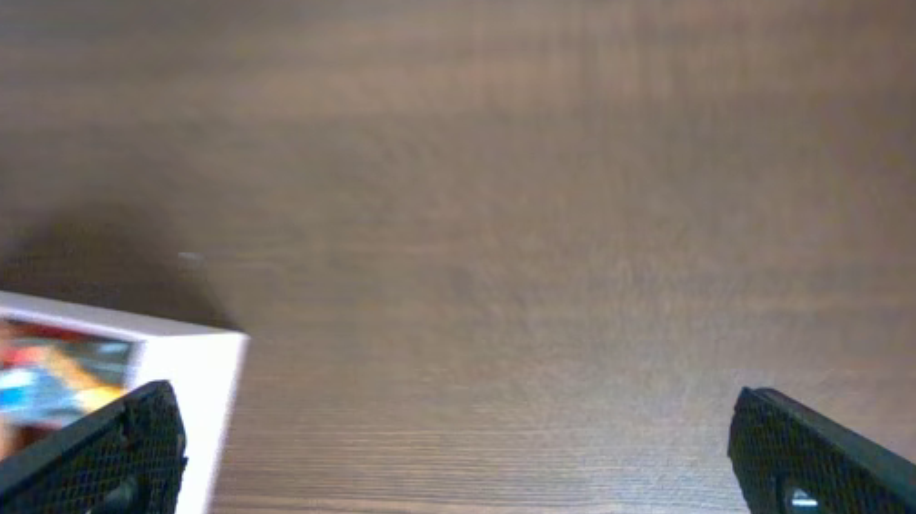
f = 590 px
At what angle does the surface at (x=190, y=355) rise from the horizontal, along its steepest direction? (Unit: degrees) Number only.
90
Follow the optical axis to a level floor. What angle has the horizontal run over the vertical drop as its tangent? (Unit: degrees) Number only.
7
